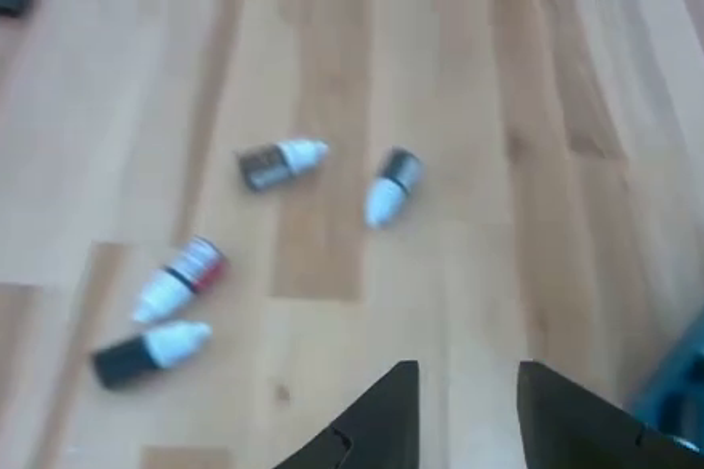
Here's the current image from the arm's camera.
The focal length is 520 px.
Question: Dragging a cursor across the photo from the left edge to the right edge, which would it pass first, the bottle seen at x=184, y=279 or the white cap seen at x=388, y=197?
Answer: the bottle

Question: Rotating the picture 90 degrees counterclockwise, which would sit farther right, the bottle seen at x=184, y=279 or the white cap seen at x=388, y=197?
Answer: the bottle

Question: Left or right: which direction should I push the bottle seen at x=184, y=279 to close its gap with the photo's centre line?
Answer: right

